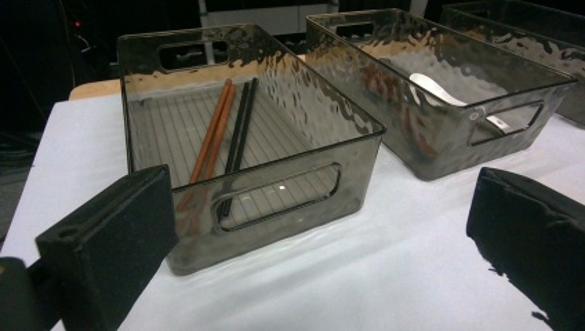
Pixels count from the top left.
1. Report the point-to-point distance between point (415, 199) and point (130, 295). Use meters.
0.236
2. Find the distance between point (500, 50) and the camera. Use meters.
0.322
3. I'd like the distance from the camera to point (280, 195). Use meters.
0.250
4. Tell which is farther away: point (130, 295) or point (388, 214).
point (388, 214)
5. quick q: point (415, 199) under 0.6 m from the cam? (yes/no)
yes
